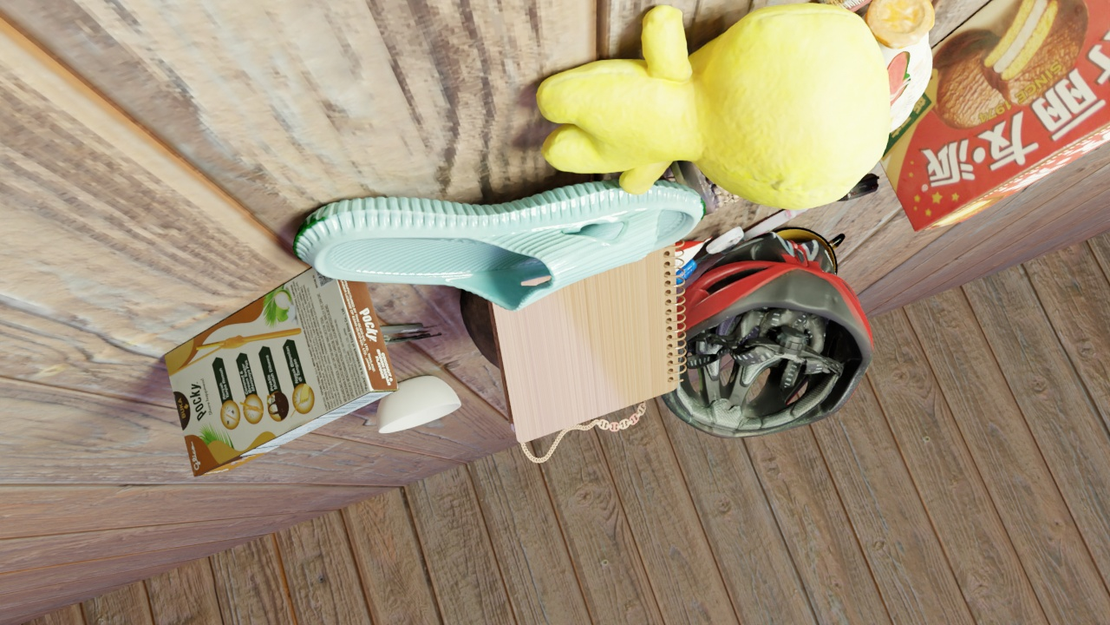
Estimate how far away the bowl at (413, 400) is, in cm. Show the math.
Endpoints: (376, 424), (458, 397)
Physical size ≈ 11.6 cm
Size in pixels = √((458 − 376)² + (424 − 397)²) = 86 px
Focal length ≈ 800 px
Distance = focal length × physical size ÷ size in pixels = 800 × 11.6 ÷ 86 = 107.9 cm
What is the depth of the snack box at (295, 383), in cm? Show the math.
Endpoints: (178, 418), (379, 323)
Physical size ≈ 16.7 cm
Size in pixels = √((379 − 178)² + (418 − 323)²) = 222 px
Distance = focal length × physical size ÷ size in pixels = 800 × 16.7 ÷ 222 = 60.2 cm
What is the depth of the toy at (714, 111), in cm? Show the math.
Endpoints: (537, 106), (891, 106)
Physical size ≈ 19.6 cm
Size in pixels = 891 − 537 = 354 px
Distance = focal length × physical size ÷ size in pixels = 800 × 19.6 ÷ 354 = 44.3 cm
